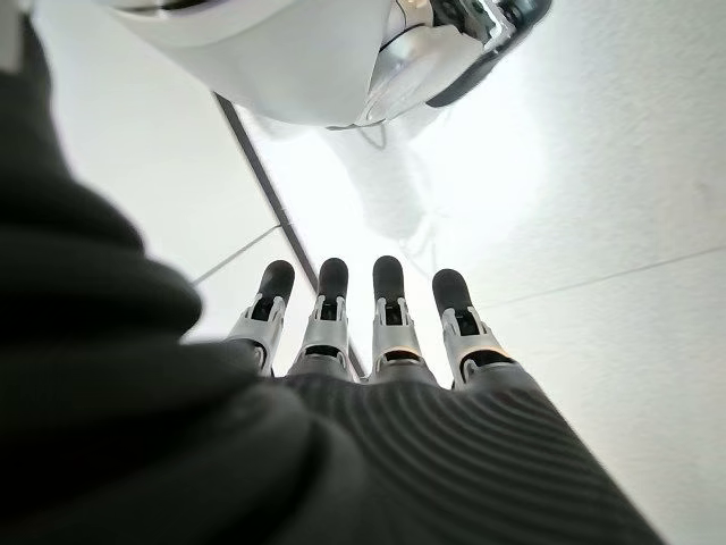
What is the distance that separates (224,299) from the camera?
384 mm

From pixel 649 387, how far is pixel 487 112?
1.858ft

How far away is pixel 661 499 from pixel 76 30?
3.986 feet

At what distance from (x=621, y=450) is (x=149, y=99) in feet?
3.22

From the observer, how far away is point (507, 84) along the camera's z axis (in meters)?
0.49

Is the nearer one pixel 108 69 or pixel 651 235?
pixel 108 69

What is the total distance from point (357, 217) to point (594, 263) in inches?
15.56

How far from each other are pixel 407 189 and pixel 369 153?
87 millimetres

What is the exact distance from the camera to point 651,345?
1.894ft

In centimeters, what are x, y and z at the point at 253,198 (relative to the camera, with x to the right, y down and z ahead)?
(-12.1, -11.2, 50.1)

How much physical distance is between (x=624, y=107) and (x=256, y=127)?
548 millimetres

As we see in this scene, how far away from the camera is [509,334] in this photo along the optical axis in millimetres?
625

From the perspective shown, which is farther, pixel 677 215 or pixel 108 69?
pixel 677 215

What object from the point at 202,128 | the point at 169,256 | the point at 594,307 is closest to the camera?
the point at 169,256

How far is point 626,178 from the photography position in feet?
1.65

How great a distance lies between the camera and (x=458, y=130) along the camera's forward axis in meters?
0.52

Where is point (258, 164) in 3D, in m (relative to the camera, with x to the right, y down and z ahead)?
(-0.124, -0.177, 0.546)

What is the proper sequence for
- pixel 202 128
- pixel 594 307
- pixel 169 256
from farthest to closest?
pixel 594 307, pixel 202 128, pixel 169 256

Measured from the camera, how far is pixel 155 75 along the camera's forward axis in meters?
0.40

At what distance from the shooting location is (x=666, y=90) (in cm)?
45.5

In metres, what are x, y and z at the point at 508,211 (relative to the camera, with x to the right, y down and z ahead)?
(0.281, -0.101, 0.551)

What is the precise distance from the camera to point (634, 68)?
45.4cm

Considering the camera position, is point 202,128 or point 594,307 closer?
point 202,128
